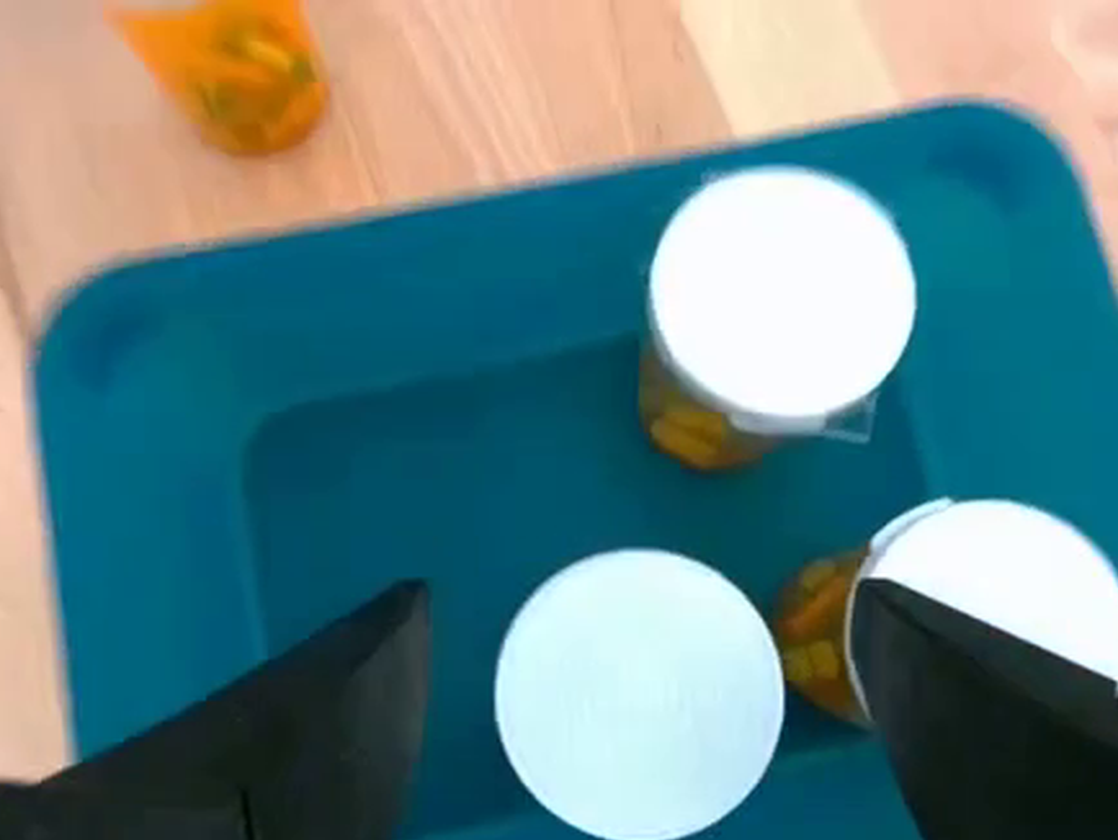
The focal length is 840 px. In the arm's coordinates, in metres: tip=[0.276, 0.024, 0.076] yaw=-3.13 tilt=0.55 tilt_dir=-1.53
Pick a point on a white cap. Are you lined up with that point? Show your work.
White cap: at (640, 686)
Where the gripper would land: (630, 612)
Gap right in the picture ≈ 0.001 m
Gap up in the picture ≈ -0.011 m
Picture right, in the arm's axes = (cos(yaw), sin(yaw)) = (cos(-3.13), sin(-3.13)) = (-1.000, -0.012)
Picture up, in the arm's axes = (-sin(yaw), cos(yaw)) = (0.012, -1.000)
Move = gap right × picture right + gap up × picture up = 0.001 × (-1.000, -0.012) + (-0.011) × (0.012, -1.000) = (-0.001, 0.011) m
Goal = tip + move = (0.276, 0.024) + (-0.001, 0.011) = (0.275, 0.035) m
Length of the move = √((-0.001)² + 0.011²) = 0.011 m
Lined up (within 0.02 m)? 0.011 < 0.02, so yes
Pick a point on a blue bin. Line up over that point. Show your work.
Blue bin: at (336, 398)
Where the gripper would land: (630, 612)
Gap right in the picture ≈ -0.067 m
Gap up in the picture ≈ 0.053 m
Picture right, in the arm's axes = (cos(yaw), sin(yaw)) = (cos(-3.13), sin(-3.13)) = (-1.000, -0.012)
Picture up, in the arm's axes = (-sin(yaw), cos(yaw)) = (0.012, -1.000)
Move = gap right × picture right + gap up × picture up = -0.067 × (-1.000, -0.012) + 0.053 × (0.012, -1.000) = (0.068, -0.052) m
Goal = tip + move = (0.276, 0.024) + (0.068, -0.052) = (0.344, -0.028) m
Length of the move = √(0.068² + (-0.052)²) = 0.086 m
Lined up already (within 0.02 m)? 0.086 ≥ 0.02, so no
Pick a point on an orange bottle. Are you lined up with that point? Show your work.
Orange bottle: at (227, 50)
Where the gripper would land: (630, 612)
Gap right in the picture ≈ -0.084 m
Gap up in the picture ≈ 0.120 m
Picture right, in the arm's axes = (cos(yaw), sin(yaw)) = (cos(-3.13), sin(-3.13)) = (-1.000, -0.012)
Picture up, in the arm's axes = (-sin(yaw), cos(yaw)) = (0.012, -1.000)
Move = gap right × picture right + gap up × picture up = -0.084 × (-1.000, -0.012) + 0.120 × (0.012, -1.000) = (0.085, -0.119) m
Goal = tip + move = (0.276, 0.024) + (0.085, -0.119) = (0.361, -0.095) m
Length of the move = √(0.085² + (-0.119)²) = 0.146 m
Lined up (within 0.02 m)? 0.146 ≥ 0.02, so no
